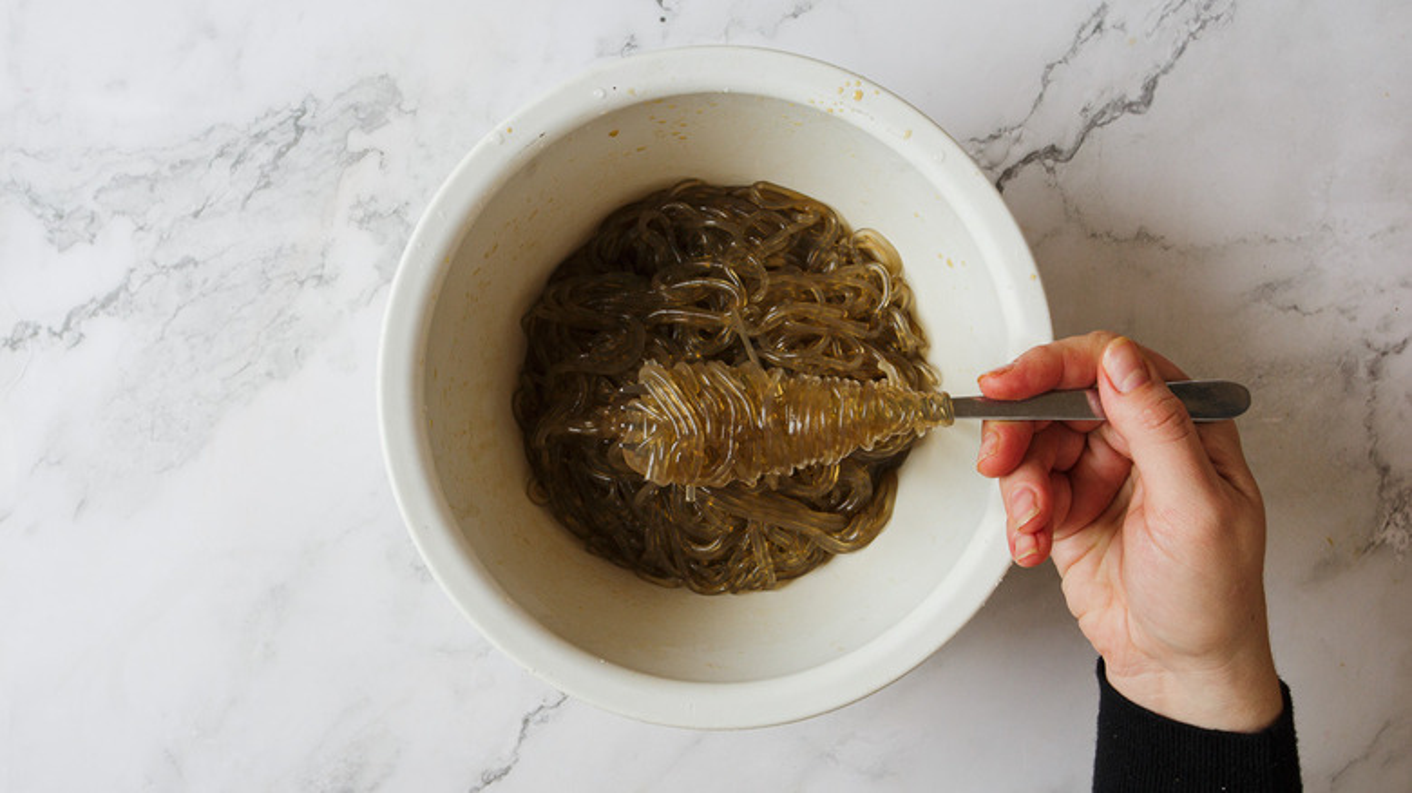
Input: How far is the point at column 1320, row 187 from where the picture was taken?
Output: 64.1 centimetres
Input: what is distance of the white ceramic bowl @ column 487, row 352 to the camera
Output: 57.7 centimetres
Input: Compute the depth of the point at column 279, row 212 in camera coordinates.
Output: 63.3 centimetres
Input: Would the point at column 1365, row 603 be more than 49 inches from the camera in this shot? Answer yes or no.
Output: no
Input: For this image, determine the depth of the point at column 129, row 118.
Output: 64.1 centimetres
